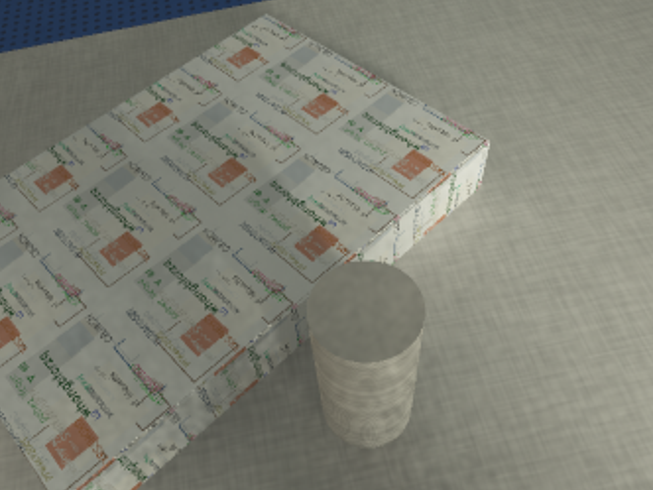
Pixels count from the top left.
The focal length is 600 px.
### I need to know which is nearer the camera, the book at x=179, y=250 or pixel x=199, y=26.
book at x=179, y=250

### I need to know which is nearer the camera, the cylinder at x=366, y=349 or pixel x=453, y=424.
cylinder at x=366, y=349

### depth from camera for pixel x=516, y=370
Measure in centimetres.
26.0

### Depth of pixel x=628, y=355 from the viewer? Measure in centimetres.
26.1

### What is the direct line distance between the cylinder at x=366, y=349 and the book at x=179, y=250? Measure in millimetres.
120

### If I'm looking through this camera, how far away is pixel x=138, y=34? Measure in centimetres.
42.6

